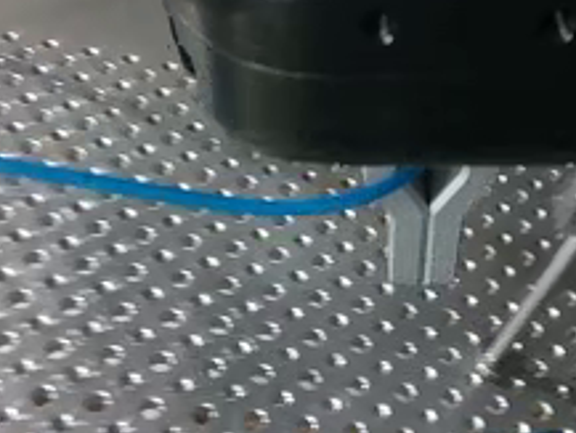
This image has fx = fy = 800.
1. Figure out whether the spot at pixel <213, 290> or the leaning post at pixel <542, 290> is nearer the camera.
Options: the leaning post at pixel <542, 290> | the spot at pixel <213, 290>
the leaning post at pixel <542, 290>
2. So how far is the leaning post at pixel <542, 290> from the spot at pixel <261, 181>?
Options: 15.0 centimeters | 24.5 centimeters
15.0 centimeters
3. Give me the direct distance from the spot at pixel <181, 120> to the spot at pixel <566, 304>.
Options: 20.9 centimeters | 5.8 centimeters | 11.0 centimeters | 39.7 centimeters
20.9 centimeters
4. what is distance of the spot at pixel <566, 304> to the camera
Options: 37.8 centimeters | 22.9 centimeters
37.8 centimeters
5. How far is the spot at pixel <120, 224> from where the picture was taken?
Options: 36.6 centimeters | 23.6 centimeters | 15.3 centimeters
36.6 centimeters
